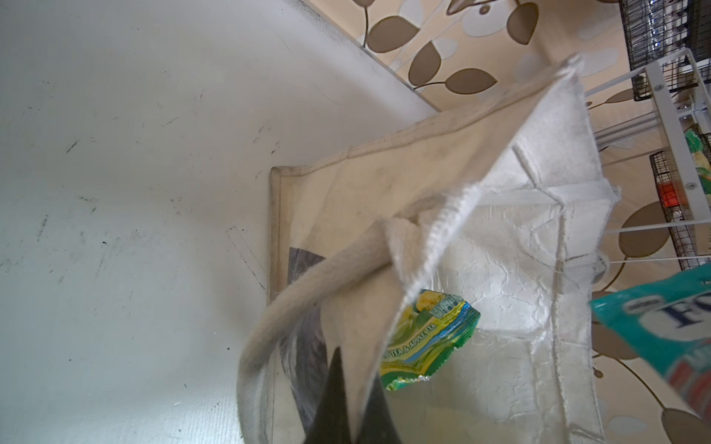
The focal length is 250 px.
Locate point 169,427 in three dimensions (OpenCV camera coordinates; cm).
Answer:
(-16.4, 17.0, 21.9)

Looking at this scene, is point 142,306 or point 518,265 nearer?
point 142,306

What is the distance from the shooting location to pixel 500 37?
0.487 meters

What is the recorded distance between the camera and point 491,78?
1.880 ft

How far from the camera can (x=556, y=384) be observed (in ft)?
0.849

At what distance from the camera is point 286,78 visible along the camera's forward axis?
36.7 cm

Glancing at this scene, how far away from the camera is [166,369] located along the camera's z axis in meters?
0.224

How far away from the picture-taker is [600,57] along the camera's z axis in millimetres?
509

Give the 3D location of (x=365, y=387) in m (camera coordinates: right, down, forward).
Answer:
(0.003, 0.045, 0.071)

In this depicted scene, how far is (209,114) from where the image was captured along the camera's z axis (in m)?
0.290

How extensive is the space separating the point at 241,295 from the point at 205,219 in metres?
0.086

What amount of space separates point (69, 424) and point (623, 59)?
946mm

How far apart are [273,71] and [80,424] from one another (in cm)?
39.4

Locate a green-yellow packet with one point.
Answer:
(427, 337)

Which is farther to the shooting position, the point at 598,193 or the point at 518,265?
the point at 518,265

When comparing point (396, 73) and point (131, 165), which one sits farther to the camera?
point (396, 73)

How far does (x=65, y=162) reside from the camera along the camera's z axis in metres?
0.211

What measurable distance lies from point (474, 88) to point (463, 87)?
0.090 feet
